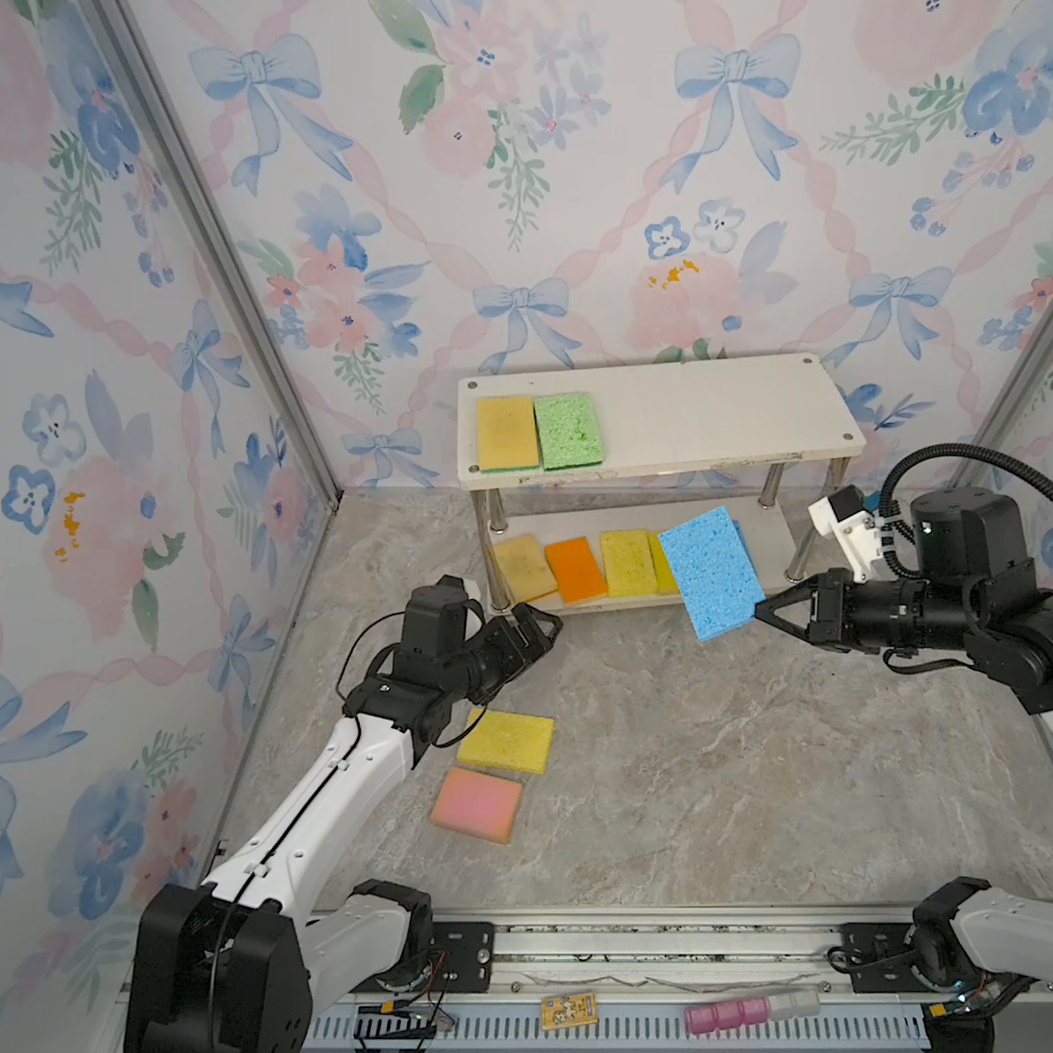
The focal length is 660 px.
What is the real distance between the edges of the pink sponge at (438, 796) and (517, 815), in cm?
11.1
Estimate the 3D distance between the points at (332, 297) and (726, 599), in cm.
75.0
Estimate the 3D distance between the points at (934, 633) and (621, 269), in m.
0.688
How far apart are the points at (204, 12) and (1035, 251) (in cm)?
107.3
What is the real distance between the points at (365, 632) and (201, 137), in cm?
65.0
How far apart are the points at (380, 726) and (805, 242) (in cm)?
83.5
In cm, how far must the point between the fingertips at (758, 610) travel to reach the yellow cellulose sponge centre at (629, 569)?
39.9
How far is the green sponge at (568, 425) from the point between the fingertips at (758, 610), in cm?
32.9
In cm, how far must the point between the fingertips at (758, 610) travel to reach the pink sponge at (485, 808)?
46.5
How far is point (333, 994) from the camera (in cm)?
52.8
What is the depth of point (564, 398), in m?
0.825
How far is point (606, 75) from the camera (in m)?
0.775
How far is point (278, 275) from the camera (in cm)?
93.8
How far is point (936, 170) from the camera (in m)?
0.846
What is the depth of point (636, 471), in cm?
78.9
